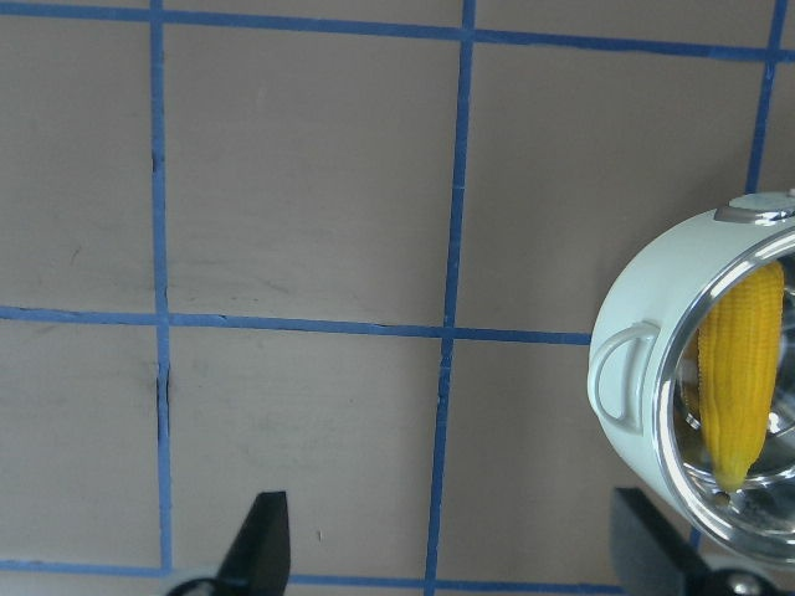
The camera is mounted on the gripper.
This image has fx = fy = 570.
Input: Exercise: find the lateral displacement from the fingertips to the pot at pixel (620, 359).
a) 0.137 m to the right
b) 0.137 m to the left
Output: a
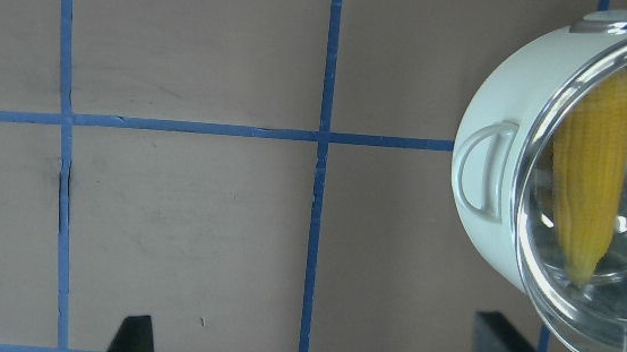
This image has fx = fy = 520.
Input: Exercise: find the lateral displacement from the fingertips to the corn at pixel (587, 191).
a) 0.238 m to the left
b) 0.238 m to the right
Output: b
